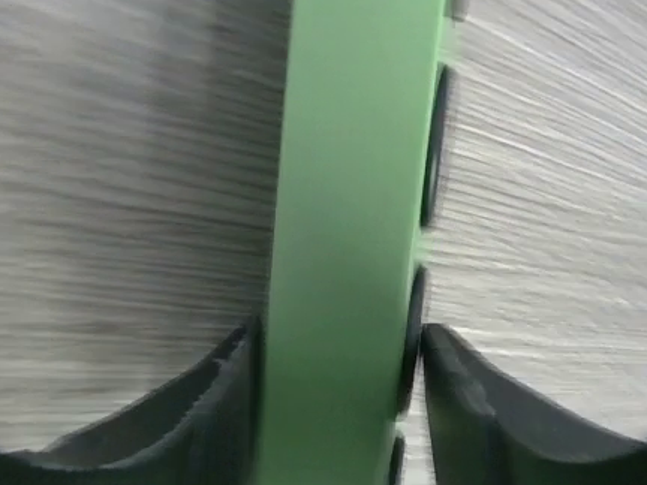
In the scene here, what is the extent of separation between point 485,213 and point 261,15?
97 millimetres

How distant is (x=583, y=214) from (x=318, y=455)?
0.15 metres

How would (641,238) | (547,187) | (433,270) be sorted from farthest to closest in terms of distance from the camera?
(641,238), (547,187), (433,270)

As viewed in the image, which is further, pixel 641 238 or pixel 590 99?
pixel 641 238

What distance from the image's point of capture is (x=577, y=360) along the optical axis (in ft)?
0.78

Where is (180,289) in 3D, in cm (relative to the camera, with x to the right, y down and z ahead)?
(-3.5, 1.2, 14.6)

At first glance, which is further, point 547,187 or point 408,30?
point 547,187

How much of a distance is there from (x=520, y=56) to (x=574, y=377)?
0.14m

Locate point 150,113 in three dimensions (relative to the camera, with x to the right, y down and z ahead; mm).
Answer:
(-38, -29, 135)

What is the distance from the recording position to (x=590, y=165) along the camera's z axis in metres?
0.22

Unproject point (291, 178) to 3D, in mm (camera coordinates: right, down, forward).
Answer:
(-6, -13, 120)

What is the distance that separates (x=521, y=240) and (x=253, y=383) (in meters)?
0.12

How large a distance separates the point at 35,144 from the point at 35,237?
0.02 metres

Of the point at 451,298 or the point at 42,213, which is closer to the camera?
the point at 42,213

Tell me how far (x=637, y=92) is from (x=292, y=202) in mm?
171

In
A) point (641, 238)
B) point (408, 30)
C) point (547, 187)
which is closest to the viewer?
point (408, 30)

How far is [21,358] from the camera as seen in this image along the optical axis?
13.1 cm

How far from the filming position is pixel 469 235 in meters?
0.19

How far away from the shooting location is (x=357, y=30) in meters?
0.12

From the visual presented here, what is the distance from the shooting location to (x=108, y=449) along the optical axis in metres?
0.07

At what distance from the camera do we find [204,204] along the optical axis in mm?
145

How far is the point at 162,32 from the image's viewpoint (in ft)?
0.43

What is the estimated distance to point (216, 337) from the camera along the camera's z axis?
154 mm
